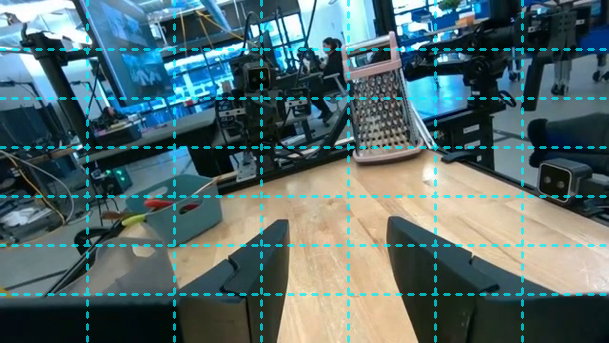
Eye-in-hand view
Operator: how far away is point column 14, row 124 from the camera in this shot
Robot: 366.8 cm
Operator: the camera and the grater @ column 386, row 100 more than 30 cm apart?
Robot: yes
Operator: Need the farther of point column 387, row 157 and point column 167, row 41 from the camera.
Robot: point column 167, row 41
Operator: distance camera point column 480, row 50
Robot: 76.2 cm
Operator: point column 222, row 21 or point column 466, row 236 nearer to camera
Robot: point column 466, row 236
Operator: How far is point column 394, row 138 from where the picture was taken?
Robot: 66.5 cm
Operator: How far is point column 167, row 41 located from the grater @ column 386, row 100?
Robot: 420.7 cm
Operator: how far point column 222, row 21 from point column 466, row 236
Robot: 436.9 cm
